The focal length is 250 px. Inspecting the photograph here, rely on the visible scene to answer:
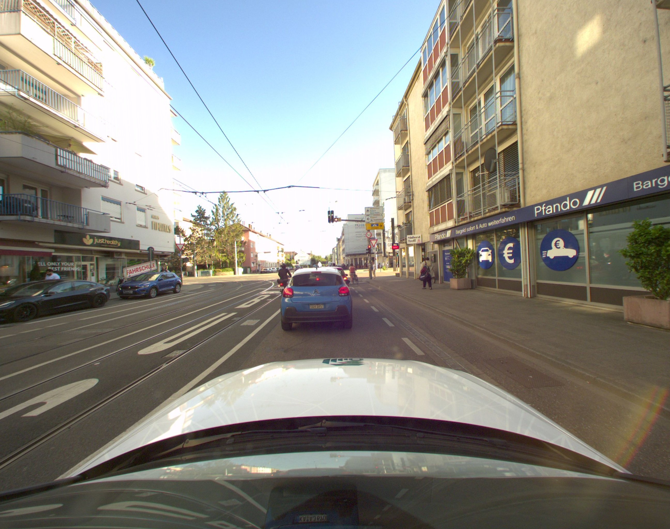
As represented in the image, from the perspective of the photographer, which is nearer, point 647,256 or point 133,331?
point 647,256

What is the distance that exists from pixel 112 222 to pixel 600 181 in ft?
80.9

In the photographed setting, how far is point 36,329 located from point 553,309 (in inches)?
566

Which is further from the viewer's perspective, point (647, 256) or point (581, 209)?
point (581, 209)

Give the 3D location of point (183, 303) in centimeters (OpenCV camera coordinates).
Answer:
(-703, 182, 1130)

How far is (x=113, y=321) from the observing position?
25.8 feet

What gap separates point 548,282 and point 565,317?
8.58ft

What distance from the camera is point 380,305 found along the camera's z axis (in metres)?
9.41

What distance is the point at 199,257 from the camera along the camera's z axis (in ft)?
188

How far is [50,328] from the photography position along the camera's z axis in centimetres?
736

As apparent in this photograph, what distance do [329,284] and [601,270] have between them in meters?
6.66

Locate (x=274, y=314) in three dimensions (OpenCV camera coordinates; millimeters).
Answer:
(-2042, 1610, 7912)

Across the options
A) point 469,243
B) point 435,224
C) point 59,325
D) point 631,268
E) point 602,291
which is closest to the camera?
point 631,268

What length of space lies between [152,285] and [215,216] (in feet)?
152

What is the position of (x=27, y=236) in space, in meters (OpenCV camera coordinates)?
(-15.51, -1.31, 12.44)

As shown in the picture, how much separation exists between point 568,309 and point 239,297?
12414 mm

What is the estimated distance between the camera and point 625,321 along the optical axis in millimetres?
4884

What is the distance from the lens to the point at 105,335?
19.9ft

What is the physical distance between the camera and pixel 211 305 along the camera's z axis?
10.3m

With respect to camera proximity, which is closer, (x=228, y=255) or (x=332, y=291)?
(x=332, y=291)

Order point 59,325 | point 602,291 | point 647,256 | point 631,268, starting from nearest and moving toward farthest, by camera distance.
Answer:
point 647,256, point 631,268, point 602,291, point 59,325

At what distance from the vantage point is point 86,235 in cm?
1543

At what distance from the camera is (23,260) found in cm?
1287
